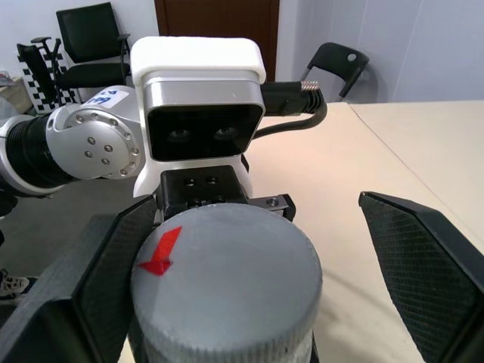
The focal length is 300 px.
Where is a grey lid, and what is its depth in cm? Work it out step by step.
Position in the image: (227, 280)
Edges: (131, 283), (321, 283)
Apparent size = 321 - 131 = 190 px
True size ≈ 4.6 cm
Distance from the camera = focal length * true size / apparent size = 300 * 4.6 / 190 = 7.3 cm
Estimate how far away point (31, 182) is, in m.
0.234
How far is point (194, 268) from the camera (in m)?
0.072
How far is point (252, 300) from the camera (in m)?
0.064
